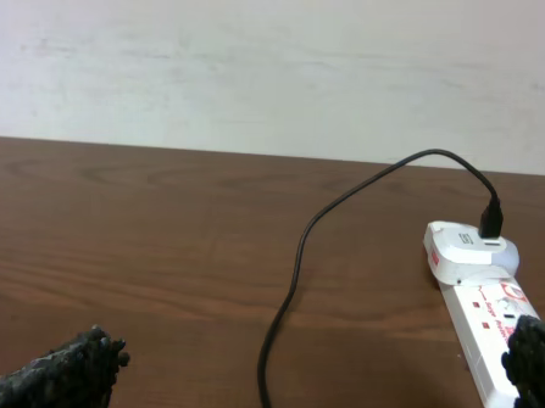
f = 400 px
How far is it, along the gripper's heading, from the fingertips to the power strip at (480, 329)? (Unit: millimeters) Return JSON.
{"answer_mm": 159}
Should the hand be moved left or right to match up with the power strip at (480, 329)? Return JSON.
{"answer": "right"}
